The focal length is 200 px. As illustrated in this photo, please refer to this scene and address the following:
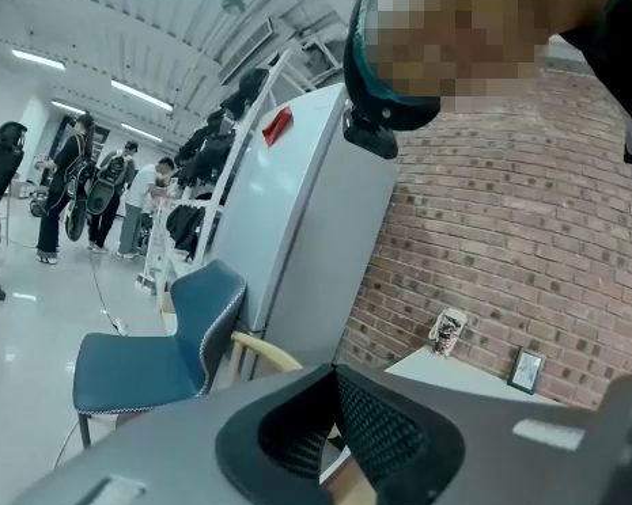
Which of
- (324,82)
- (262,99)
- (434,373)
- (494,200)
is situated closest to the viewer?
(434,373)

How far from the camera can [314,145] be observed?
566 mm

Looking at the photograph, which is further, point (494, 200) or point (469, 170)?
point (469, 170)

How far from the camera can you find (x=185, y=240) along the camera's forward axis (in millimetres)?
865

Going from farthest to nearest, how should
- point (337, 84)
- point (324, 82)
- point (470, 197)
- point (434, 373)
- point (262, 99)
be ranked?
point (324, 82) → point (262, 99) → point (470, 197) → point (337, 84) → point (434, 373)

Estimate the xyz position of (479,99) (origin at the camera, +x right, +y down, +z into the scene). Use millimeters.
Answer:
(843, -838, 767)

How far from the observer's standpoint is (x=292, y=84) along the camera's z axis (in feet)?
3.312

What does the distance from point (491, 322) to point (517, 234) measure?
364 mm

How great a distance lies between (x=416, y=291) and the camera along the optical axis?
0.832 metres

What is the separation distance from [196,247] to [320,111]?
76.8 centimetres

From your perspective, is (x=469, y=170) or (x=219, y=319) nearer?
(x=219, y=319)

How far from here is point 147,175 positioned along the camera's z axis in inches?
97.10

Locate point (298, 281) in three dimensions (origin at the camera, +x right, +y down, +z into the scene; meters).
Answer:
(-0.058, 0.094, 0.659)

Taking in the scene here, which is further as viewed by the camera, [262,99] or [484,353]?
[262,99]

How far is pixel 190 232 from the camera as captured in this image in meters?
0.872

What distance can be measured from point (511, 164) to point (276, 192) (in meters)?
0.982

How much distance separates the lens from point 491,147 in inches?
27.91

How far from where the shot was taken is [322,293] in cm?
76.4

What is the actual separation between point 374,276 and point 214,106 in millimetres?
4154

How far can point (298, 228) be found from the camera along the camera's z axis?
60.6cm

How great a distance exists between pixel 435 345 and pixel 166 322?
1.640 metres

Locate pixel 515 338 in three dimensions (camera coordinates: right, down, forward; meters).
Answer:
(0.730, 0.308, 0.520)

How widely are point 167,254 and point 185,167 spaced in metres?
0.729
